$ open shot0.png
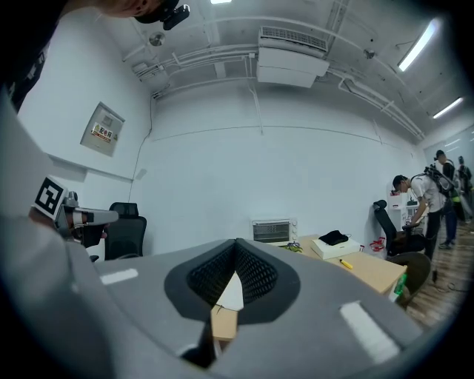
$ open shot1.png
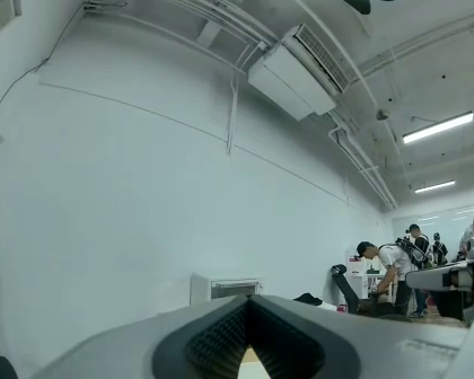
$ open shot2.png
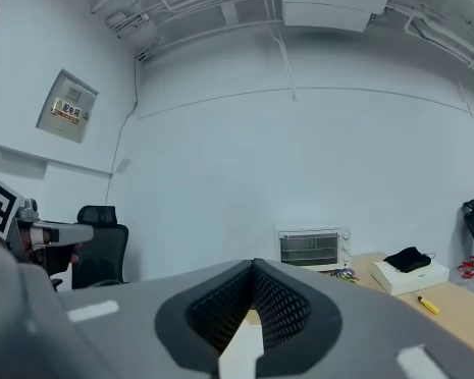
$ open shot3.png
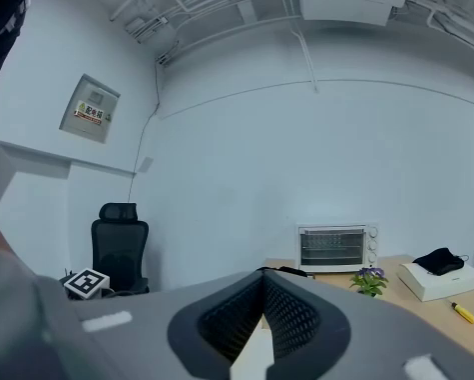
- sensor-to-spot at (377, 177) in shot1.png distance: 9 feet
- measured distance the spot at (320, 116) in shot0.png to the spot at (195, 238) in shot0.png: 8 feet
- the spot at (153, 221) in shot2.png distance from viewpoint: 4 feet
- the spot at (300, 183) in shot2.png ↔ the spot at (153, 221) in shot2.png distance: 4 feet
